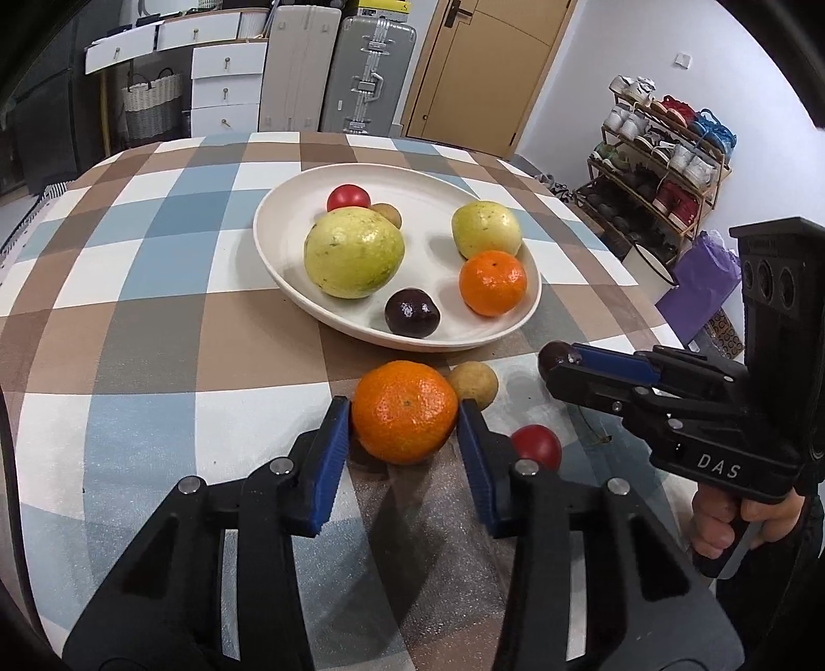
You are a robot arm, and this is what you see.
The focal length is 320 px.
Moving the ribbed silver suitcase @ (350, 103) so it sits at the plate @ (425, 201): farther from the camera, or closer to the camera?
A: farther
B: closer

B

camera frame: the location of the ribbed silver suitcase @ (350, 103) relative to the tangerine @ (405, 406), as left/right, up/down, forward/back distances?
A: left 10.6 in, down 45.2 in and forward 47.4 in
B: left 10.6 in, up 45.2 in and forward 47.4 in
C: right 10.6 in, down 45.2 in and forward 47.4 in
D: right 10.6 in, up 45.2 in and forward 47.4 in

B

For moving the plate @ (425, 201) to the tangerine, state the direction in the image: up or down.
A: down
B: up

A

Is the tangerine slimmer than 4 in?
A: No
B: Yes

B

